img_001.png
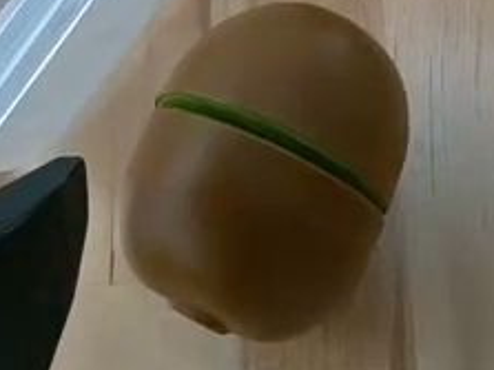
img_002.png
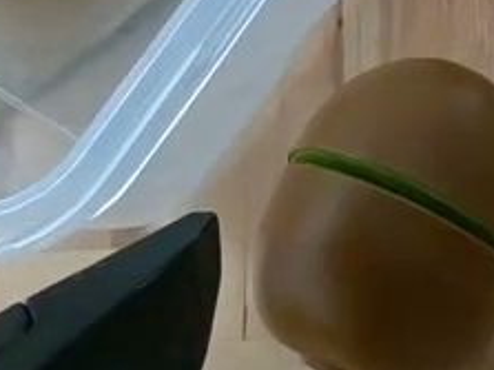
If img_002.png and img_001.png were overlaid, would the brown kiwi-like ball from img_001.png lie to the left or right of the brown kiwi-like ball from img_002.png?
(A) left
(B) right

A

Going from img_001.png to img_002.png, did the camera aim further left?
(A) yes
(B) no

A

